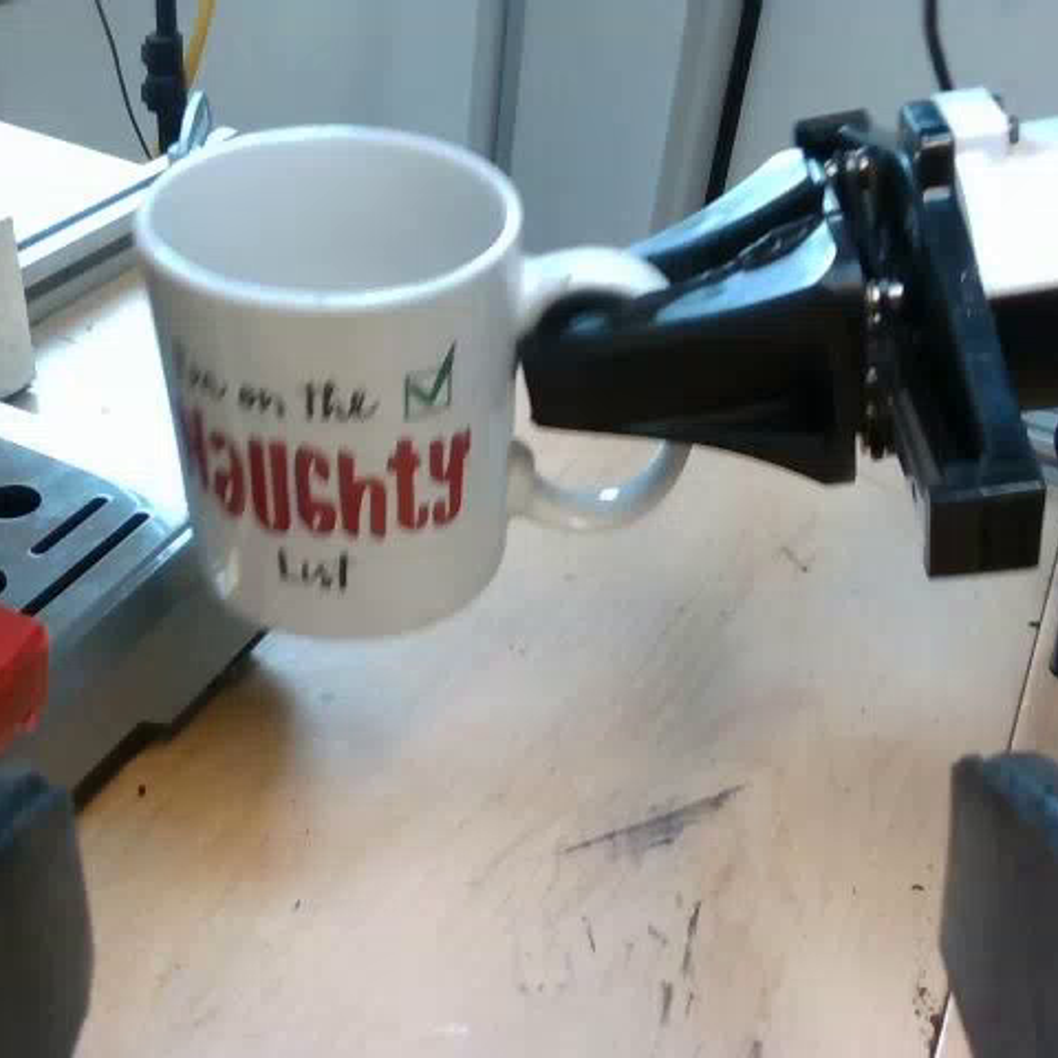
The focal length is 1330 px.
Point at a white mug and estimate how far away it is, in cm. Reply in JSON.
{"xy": [338, 375], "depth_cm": 26.1}
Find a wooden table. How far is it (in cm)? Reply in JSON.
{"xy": [646, 750], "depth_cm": 44.3}
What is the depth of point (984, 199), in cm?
27.0
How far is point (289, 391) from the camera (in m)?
0.264
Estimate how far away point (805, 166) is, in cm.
30.4
